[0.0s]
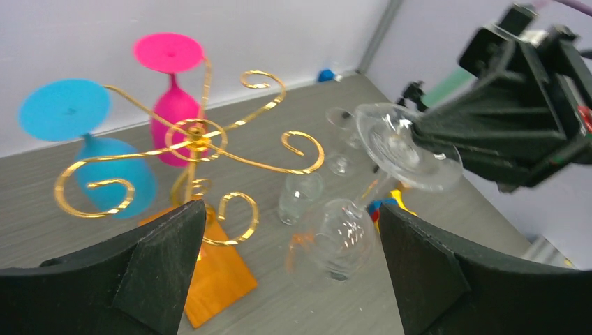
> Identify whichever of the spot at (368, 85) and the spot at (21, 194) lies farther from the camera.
The spot at (368, 85), I'd say.
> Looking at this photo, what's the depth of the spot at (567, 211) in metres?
That's 0.718 meters.
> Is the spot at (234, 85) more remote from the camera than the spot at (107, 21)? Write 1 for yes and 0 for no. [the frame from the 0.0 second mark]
1
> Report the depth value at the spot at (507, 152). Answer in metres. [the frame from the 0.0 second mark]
The spot at (507, 152) sits about 0.185 meters away.
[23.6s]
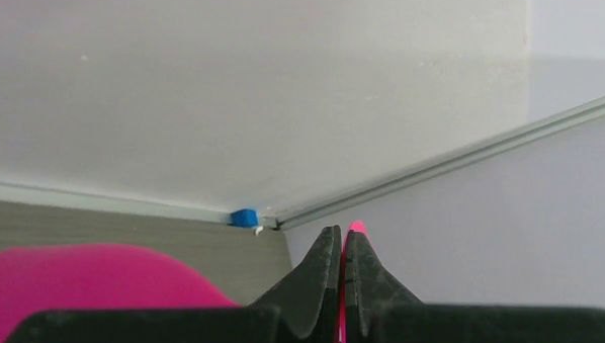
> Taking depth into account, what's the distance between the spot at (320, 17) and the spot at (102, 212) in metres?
About 0.417 meters.
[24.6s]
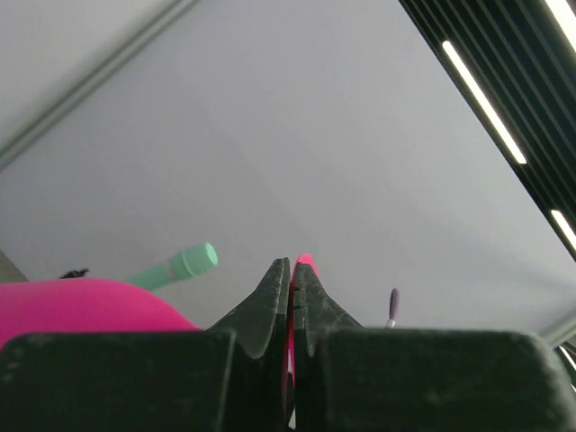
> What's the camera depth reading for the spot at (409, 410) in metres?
The spot at (409, 410) sits about 0.030 meters away.
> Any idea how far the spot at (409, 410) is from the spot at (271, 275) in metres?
Roughly 0.092 meters.
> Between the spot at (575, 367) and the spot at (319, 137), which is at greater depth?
Farther: the spot at (575, 367)
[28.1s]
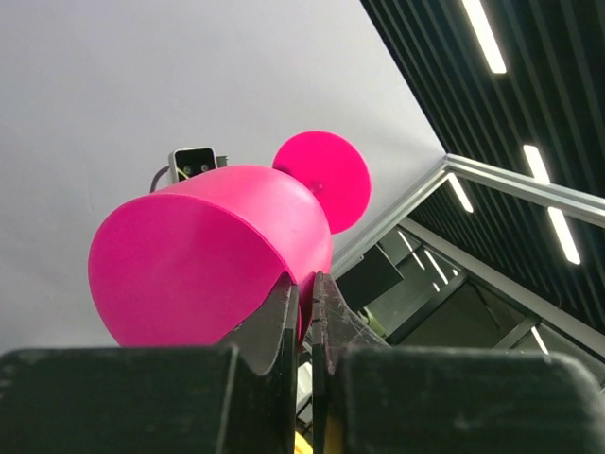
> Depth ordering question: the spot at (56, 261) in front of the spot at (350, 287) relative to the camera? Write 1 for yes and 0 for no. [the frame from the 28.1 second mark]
1
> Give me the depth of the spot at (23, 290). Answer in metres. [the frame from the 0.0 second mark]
Its depth is about 0.050 meters.
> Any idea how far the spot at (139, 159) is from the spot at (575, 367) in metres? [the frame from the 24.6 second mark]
Just about 5.043 meters.
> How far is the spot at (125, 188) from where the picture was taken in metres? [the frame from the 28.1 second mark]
Its depth is about 0.721 meters.
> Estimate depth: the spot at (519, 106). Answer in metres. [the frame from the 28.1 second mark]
About 2.348 meters.
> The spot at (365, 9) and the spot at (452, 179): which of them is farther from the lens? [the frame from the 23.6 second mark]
It would be the spot at (452, 179).
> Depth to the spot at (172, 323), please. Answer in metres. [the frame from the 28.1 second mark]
Looks like 0.166 meters.
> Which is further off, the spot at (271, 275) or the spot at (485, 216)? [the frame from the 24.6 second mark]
The spot at (485, 216) sits farther back.
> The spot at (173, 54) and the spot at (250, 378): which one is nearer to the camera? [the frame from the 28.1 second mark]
The spot at (250, 378).
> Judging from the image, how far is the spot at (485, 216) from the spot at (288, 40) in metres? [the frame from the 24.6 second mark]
About 0.541 meters apart.
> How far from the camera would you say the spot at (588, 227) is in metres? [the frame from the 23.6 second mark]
It's roughly 0.774 meters from the lens.
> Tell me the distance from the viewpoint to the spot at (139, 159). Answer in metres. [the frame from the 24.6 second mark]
Maybe 0.789 meters.
